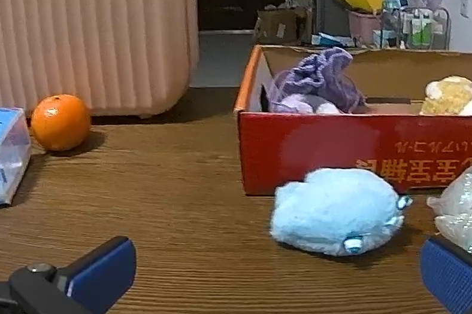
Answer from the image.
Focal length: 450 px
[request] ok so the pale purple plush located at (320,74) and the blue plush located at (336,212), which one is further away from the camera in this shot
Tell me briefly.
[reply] The pale purple plush sits farther back.
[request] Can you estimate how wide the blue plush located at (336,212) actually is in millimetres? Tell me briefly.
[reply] It's about 86 mm across.
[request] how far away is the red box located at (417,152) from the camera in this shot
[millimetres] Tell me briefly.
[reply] 332 mm or so.
